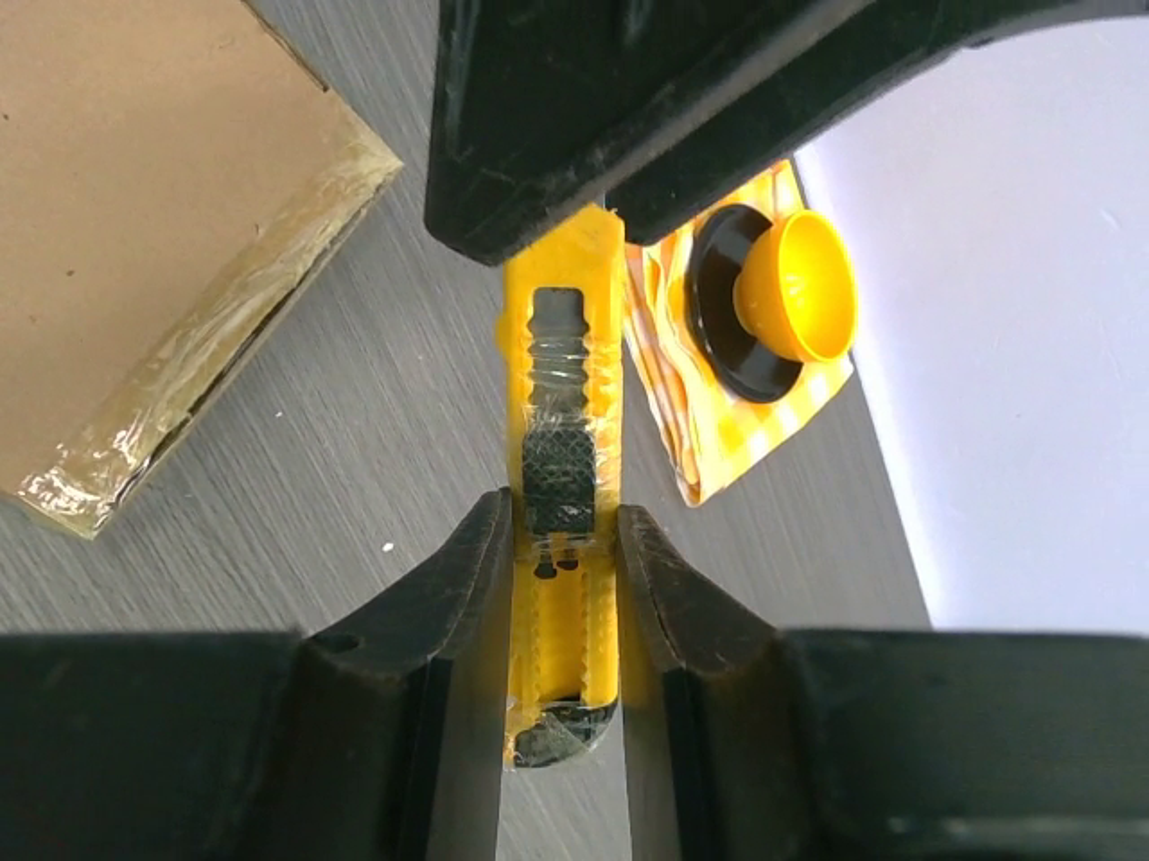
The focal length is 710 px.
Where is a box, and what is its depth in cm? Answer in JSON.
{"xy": [185, 171], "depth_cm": 25.9}
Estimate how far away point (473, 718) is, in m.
0.09
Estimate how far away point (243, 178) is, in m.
0.27
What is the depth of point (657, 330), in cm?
45.6
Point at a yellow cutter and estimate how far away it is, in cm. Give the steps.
Pixel: (561, 327)
Edges: (511, 485), (618, 487)
Size in the image = sqrt((618 - 511)^2 + (487 - 485)^2) = 107 px
True size ≈ 2.1 cm
Depth = focal length * true size / size in the image = 710 * 2.1 / 107 = 13.9 cm
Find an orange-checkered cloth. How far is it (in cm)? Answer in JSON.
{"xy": [715, 434], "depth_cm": 48.8}
